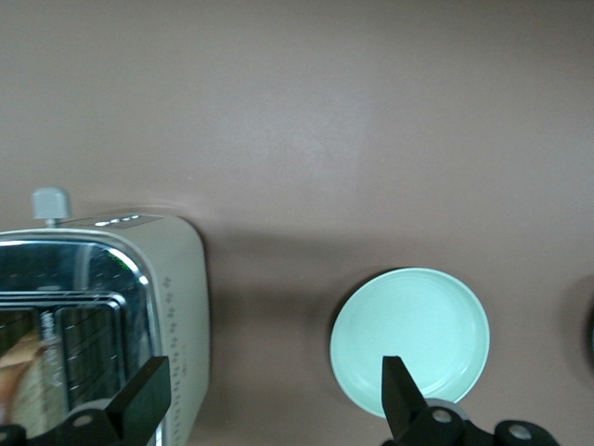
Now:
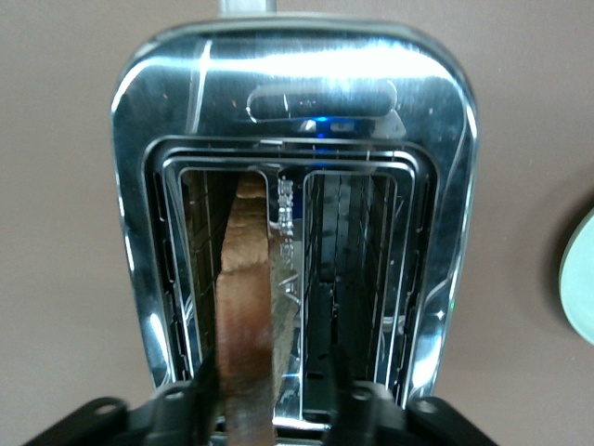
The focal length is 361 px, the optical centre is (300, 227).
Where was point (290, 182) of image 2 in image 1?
[51, 314]
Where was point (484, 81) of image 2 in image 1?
[257, 228]
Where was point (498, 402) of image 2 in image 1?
out of view
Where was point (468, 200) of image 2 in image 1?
[149, 318]
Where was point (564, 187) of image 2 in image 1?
[326, 295]
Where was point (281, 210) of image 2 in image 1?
[46, 330]
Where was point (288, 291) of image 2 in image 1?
[53, 379]
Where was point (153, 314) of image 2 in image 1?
out of view
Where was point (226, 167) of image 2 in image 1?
[13, 307]
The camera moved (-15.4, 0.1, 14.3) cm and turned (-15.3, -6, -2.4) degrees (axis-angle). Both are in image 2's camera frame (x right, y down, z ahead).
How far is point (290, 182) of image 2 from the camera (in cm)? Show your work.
Same point in image 1: (51, 314)
Lens distortion: small
Corrected for the turn = (51, 314) rotated by (15.3, 6, 2.4) degrees = (107, 205)
Disparity in x = 107 - 290 = -183 px
Pixels from centre = 107 - 300 = -193 px
Depth = (focal length * move right - pixels from centre * move ahead) / disparity = (361 * (-15.4) - (-193) * 14.3) / (-183) = (-5559.4 - (-2759.9)) / (-183) = -2799.5 / (-183) = 15.3 cm
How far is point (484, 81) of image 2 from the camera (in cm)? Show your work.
Same point in image 1: (257, 228)
Lens distortion: small
Corrected for the turn = (257, 228) rotated by (15.3, 6, 2.4) degrees = (296, 129)
Disparity in x = 296 - 484 = -188 px
Pixels from centre = 296 - 300 = -4 px
Depth = (focal length * move right - pixels from centre * move ahead) / disparity = (361 * (-15.4) - (-4) * 14.3) / (-188) = (-5559.4 - (-57.2)) / (-188) = -5502.2 / (-188) = 29.3 cm
